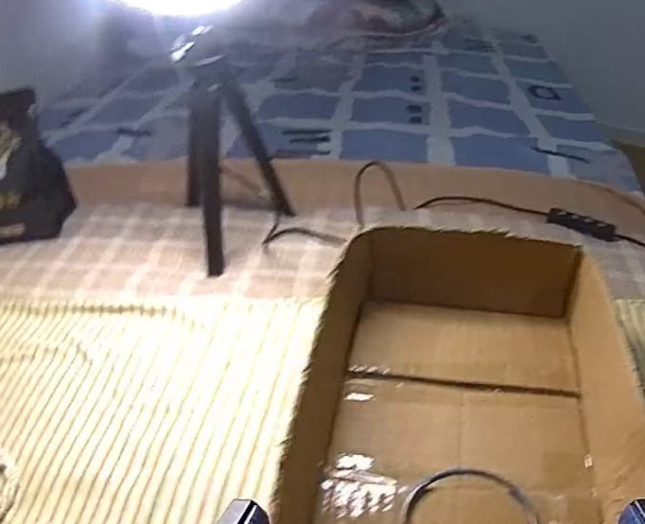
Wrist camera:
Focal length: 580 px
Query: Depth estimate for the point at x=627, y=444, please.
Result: 10.4 inches
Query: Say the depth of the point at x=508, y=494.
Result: 11.1 inches
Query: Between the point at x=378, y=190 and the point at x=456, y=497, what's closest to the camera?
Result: the point at x=456, y=497
